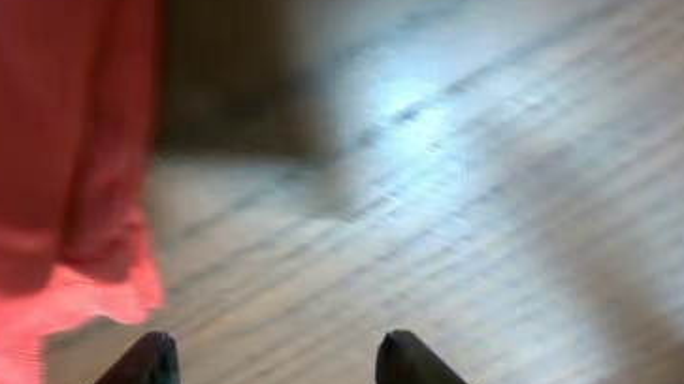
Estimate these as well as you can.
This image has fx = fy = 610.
How far is the surface at (666, 236) away from the surface at (551, 351) (millimetres)? A rough figure will do.

About 36 mm.

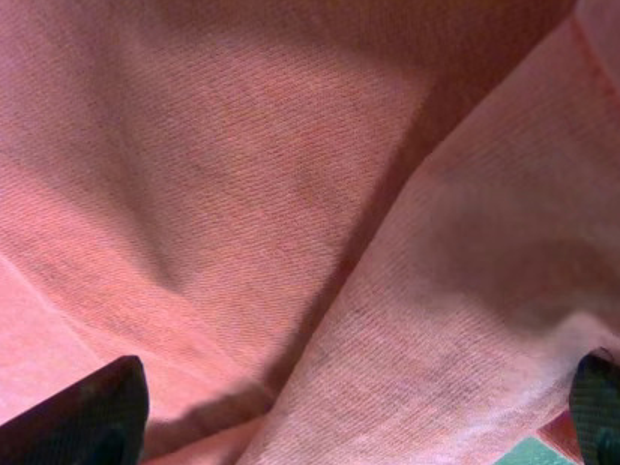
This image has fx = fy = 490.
How far is the surface at (72, 105) away from the surface at (338, 290) (millimetres)? A rough figure will do.

About 63 mm.

